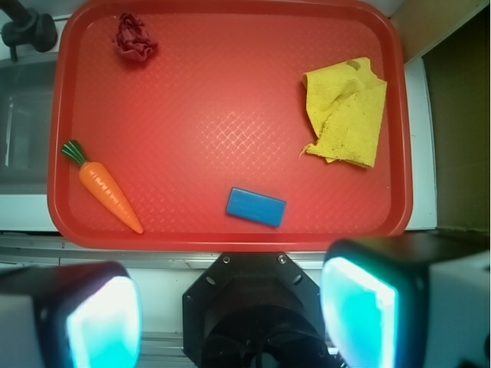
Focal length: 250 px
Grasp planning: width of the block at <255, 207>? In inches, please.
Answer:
About 1.1 in.
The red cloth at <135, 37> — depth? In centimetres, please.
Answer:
About 25.9 cm.
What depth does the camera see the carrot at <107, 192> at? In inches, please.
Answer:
About 10.2 in.
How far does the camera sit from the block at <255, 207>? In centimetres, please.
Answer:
About 27.0 cm.
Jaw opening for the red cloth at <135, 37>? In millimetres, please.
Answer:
About 43 mm.
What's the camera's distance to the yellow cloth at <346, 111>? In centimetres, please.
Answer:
About 26.8 cm.
